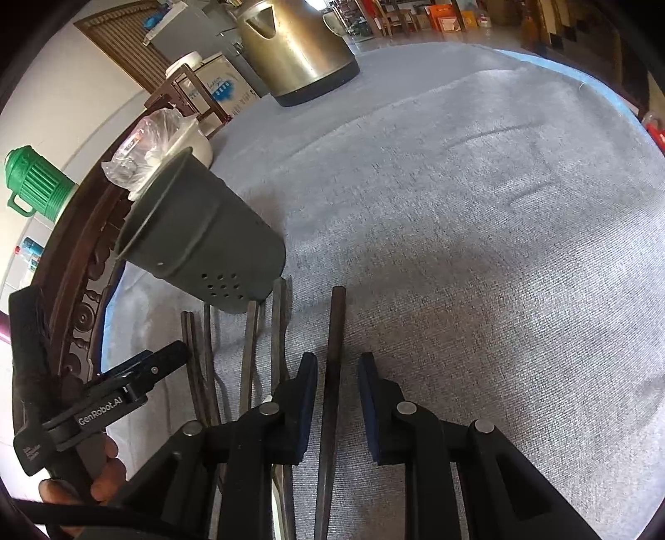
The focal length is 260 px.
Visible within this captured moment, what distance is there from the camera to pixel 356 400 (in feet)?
0.398

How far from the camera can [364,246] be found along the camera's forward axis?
0.155 metres

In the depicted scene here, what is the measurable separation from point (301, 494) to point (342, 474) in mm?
30

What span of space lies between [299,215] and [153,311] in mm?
218

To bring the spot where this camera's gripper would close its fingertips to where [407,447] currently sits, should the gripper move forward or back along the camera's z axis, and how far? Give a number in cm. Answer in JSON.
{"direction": "back", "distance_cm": 6.3}

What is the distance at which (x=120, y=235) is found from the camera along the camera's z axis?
0.122m

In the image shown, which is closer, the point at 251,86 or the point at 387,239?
the point at 387,239

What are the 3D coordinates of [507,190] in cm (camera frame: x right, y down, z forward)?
(10.8, -6.5, 12.6)

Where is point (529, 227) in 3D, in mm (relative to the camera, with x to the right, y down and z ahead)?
(110, -38, 112)

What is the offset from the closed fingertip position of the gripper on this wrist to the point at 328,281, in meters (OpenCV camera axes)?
(-0.006, -0.044, 0.027)

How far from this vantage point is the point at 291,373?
0.468ft

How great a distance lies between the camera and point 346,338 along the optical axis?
5.39 inches

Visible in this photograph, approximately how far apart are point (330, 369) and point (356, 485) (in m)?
0.065

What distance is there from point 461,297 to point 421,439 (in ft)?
0.254

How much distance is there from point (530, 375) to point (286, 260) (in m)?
0.166

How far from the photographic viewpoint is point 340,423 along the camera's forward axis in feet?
0.393

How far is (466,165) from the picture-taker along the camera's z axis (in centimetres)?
14.5

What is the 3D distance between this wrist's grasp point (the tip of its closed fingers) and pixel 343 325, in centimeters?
2.2

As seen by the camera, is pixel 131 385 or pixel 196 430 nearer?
pixel 196 430

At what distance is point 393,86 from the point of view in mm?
231

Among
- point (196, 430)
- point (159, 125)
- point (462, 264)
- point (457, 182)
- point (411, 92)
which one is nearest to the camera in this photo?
point (196, 430)

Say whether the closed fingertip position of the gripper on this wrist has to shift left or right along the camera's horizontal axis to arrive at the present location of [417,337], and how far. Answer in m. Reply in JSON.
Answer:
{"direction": "right", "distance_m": 0.039}

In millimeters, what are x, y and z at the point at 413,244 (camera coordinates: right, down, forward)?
(44, -28, 141)

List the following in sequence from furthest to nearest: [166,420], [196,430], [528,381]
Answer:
1. [166,420]
2. [528,381]
3. [196,430]

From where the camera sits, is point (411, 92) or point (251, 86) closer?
point (411, 92)

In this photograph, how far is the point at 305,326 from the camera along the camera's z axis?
15.1cm

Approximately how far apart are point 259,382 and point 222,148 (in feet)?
1.386
